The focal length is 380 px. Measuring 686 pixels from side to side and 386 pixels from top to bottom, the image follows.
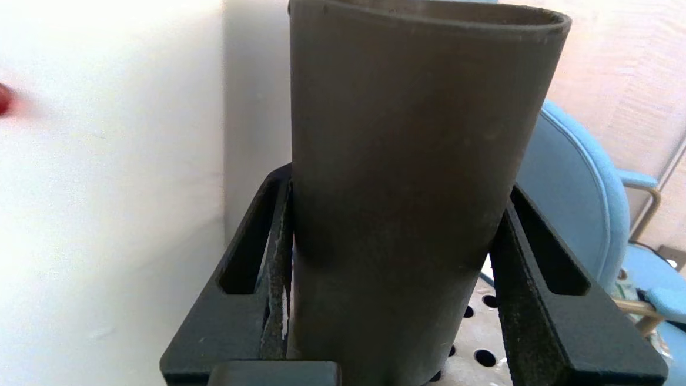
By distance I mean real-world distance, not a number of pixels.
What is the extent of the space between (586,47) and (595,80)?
0.095 m

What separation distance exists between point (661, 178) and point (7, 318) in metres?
1.449

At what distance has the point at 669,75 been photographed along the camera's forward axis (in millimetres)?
1012

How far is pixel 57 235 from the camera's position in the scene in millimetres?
91

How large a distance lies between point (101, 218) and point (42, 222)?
0.013 metres

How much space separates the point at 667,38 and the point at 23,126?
52.44 inches

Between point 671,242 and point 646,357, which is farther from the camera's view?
point 671,242

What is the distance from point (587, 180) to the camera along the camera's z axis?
22.26 inches

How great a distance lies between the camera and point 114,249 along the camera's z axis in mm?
94

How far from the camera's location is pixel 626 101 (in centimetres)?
105.1

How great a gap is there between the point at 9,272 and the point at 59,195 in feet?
0.068

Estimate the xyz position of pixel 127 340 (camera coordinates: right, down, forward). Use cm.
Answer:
(-5.8, 4.0, 10.4)

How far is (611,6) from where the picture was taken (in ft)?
3.159

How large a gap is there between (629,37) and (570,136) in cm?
62.1

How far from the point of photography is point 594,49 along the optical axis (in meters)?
1.006

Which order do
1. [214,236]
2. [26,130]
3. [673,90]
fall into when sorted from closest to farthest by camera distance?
[26,130], [214,236], [673,90]

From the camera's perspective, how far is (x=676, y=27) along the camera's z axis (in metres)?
0.966

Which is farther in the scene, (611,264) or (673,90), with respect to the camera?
(673,90)

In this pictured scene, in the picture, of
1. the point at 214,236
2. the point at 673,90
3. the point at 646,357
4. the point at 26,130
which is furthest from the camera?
the point at 673,90

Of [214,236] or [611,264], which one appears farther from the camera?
[611,264]

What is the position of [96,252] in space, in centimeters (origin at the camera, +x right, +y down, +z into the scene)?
(-5.9, 1.4, 9.2)

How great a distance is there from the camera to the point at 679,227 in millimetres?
1168

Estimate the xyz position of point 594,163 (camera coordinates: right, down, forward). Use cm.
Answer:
(37.0, -4.4, 55.7)
